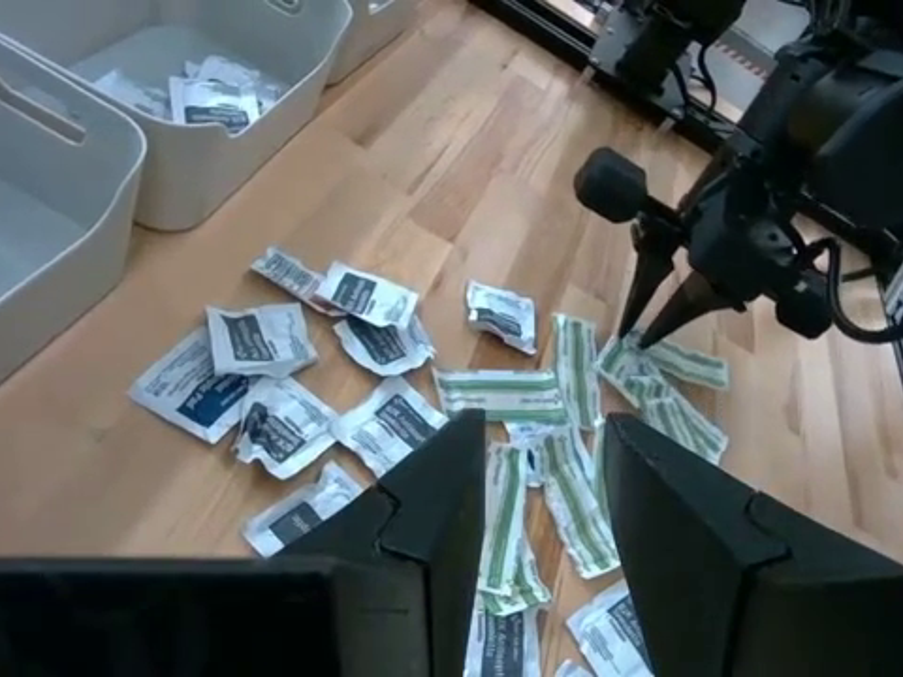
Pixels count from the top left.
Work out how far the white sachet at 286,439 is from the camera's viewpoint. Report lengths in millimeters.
Estimated at 293 mm.
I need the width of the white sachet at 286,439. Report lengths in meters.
About 0.045 m, judging by the image.
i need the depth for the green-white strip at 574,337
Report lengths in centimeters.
The green-white strip at 574,337 sits about 43.1 cm away.
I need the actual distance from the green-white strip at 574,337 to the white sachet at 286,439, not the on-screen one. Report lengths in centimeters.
Looks like 21.4 cm.
